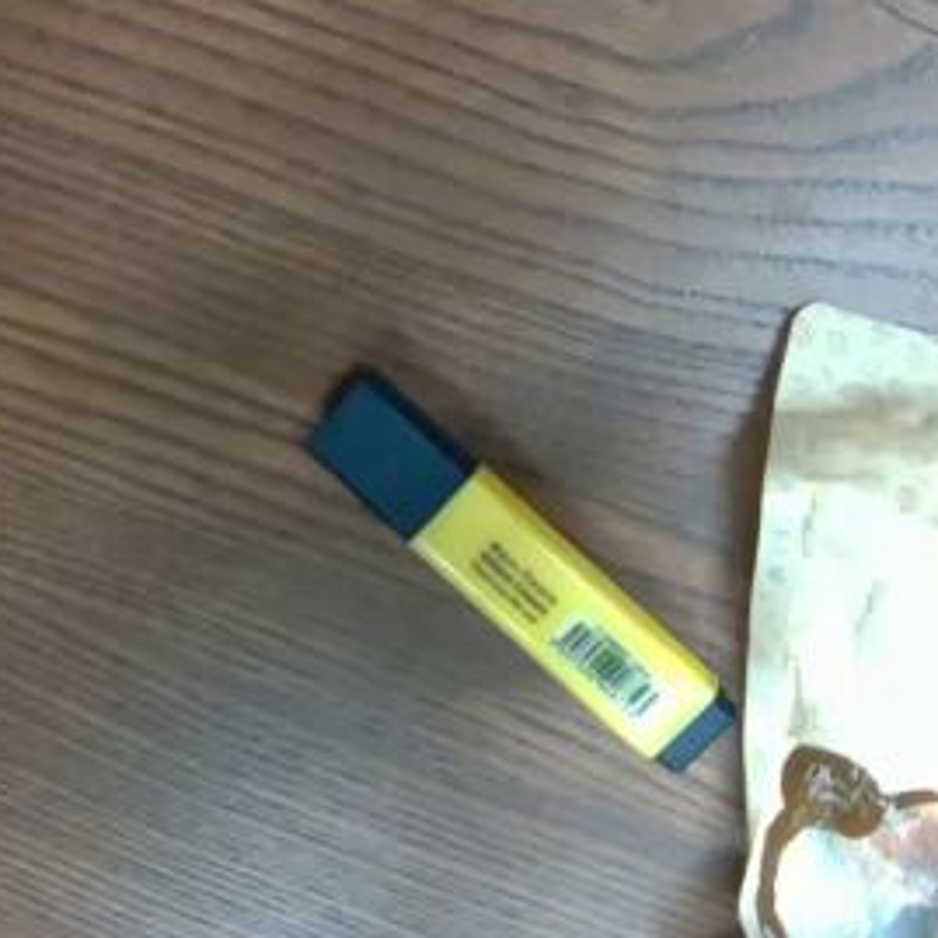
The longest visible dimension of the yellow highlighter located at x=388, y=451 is 12 cm.
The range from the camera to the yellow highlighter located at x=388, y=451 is 25 cm.
